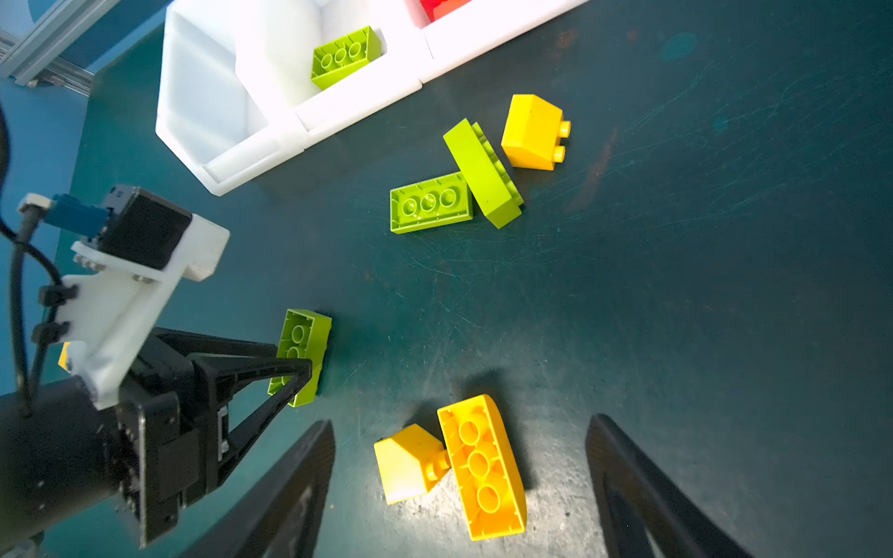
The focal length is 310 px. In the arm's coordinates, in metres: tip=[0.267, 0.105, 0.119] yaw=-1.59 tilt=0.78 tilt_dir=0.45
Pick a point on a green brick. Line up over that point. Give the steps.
Green brick: at (429, 204)
Going straight down, the gripper lands at: (527, 395)
Gap right in the picture ≈ -0.065 m
Gap up in the picture ≈ 0.124 m
Picture right, in the arm's axes = (cos(yaw), sin(yaw)) = (cos(-1.59), sin(-1.59)) = (-0.019, -1.000)
Picture up, in the arm's axes = (-sin(yaw), cos(yaw)) = (1.000, -0.019)
Move = gap right × picture right + gap up × picture up = -0.065 × (-0.019, -1.000) + 0.124 × (1.000, -0.019) = (0.125, 0.063) m
Goal = tip + move = (0.267, 0.105) + (0.125, 0.063) = (0.392, 0.168) m
Length of the move = √(0.125² + 0.063²) = 0.140 m
Lined up before moving (within 0.02 m)? 0.140 ≥ 0.02, so no
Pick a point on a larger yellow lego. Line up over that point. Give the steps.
Larger yellow lego: at (537, 129)
Going straight down, the gripper lands at: (527, 395)
Gap right in the picture ≈ 0.018 m
Gap up in the picture ≈ 0.149 m
Picture right, in the arm's axes = (cos(yaw), sin(yaw)) = (cos(-1.59), sin(-1.59)) = (-0.019, -1.000)
Picture up, in the arm's axes = (-sin(yaw), cos(yaw)) = (1.000, -0.019)
Move = gap right × picture right + gap up × picture up = 0.018 × (-0.019, -1.000) + 0.149 × (1.000, -0.019) = (0.149, -0.021) m
Goal = tip + move = (0.267, 0.105) + (0.149, -0.021) = (0.416, 0.084) m
Length of the move = √(0.149² + (-0.021)²) = 0.150 m
Lined up before moving (within 0.02 m)? 0.150 ≥ 0.02, so no
